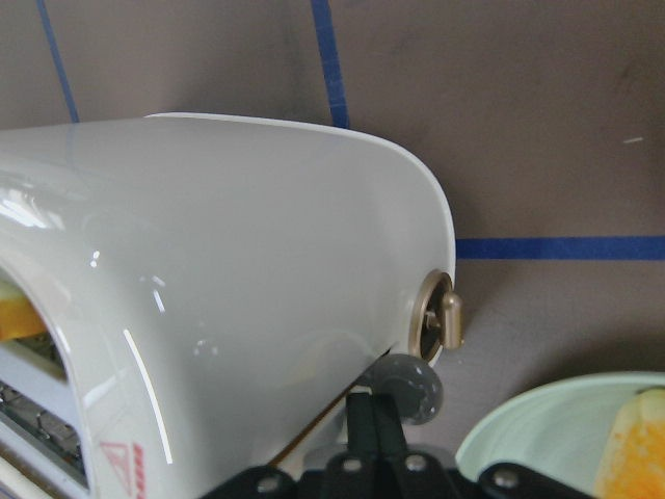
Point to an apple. Not in this picture.
camera to the spot at (322,31) distance pls
A rough figure will do. Say it as you would aloud. Twenty-three centimetres.
Where in the image can you see the brass knob? (442,318)
